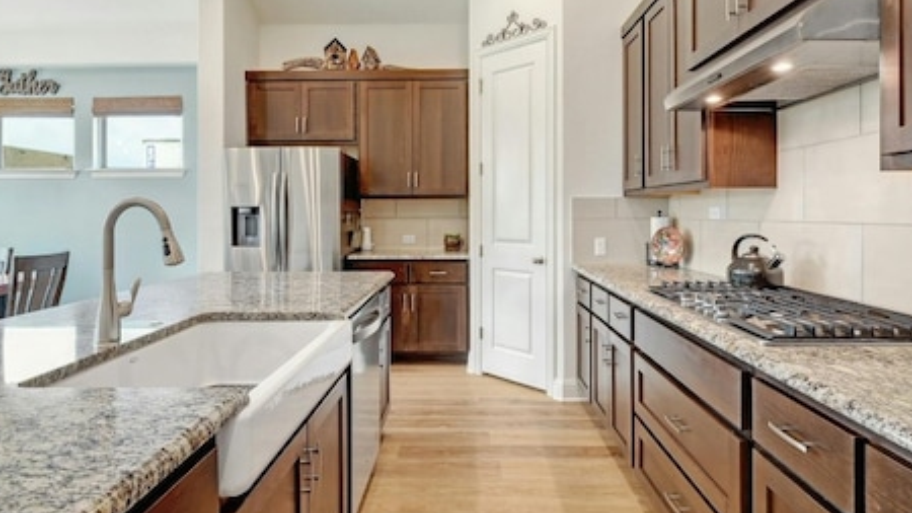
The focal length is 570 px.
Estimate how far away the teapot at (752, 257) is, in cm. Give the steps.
Edges: (726, 269), (783, 269)
True size ≈ 22.8 cm
Size in pixels = 783 - 726 = 57 px
Depth = focal length × true size / size in pixels = 570 × 22.8 / 57 = 228.0 cm
